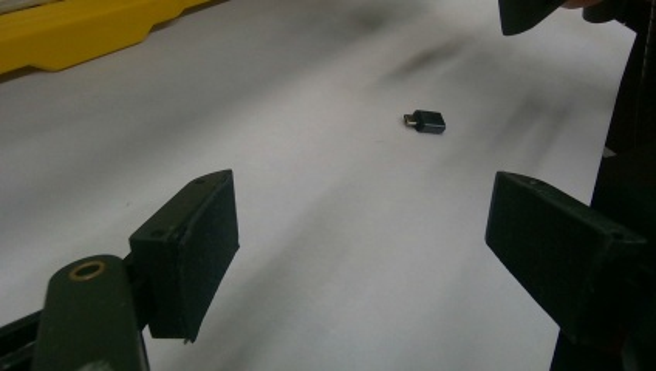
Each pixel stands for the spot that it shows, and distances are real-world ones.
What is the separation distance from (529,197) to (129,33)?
0.21 m

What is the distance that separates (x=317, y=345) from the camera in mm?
131

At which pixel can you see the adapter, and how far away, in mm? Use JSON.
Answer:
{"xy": [426, 121], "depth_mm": 213}

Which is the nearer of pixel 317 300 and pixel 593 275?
pixel 593 275

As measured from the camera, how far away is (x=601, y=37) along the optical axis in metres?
0.39

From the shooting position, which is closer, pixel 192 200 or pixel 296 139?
pixel 192 200

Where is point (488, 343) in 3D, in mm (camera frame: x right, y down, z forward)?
(73, 71, 149)

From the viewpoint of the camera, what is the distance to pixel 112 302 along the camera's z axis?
0.187 feet

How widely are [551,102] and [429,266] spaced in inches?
8.37

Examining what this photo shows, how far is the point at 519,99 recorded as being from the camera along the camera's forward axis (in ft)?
0.89

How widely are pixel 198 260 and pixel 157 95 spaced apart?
0.14 m

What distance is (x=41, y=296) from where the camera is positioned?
4.59 inches

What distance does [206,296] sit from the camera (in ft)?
0.27

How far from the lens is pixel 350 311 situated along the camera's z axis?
14.2 cm

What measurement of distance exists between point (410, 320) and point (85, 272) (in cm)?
12.4

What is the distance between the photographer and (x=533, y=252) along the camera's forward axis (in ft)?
0.24

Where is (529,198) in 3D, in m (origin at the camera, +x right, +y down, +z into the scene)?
(0.043, 0.003, 0.070)
